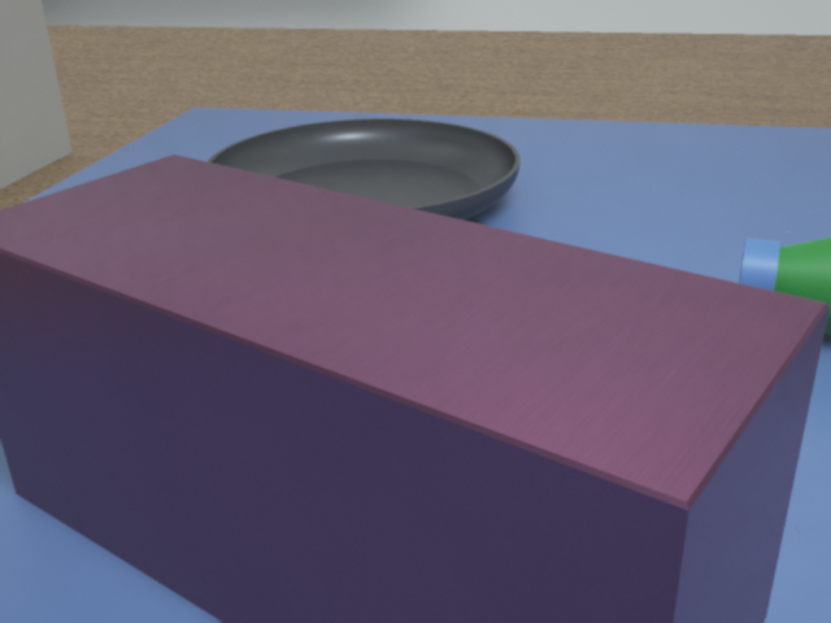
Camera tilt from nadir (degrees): 63
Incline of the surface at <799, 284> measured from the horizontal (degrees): 74
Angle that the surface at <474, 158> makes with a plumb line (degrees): 51
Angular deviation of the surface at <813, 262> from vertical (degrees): 47
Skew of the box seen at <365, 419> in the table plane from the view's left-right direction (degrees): 36
